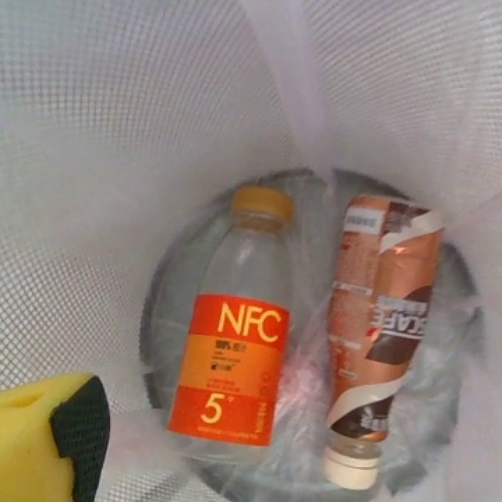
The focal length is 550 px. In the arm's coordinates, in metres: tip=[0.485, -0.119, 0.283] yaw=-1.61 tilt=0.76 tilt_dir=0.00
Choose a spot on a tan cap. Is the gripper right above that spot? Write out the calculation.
Tan cap: at (347, 472)
Spot straight below the gripper: (328, 383)
Error right in the picture ≈ 0.011 m
Error up in the picture ≈ -0.048 m
Picture right, in the arm's axes = (cos(yaw), sin(yaw)) = (cos(-1.61), sin(-1.61)) = (-0.039, -0.999)
Picture up, in the arm's axes = (-sin(yaw), cos(yaw)) = (0.999, -0.039)
Move = error right × picture right + error up × picture up = 0.011 × (-0.039, -0.999) + (-0.048) × (0.999, -0.039) = (-0.048, -0.009) m
Target = tip + move = (0.485, -0.119) + (-0.048, -0.009) = (0.437, -0.128) m
Length of the move = √((-0.048)² + (-0.009)²) = 0.049 m
Lined up (within 0.02 m)? 0.049 ≥ 0.02, so no
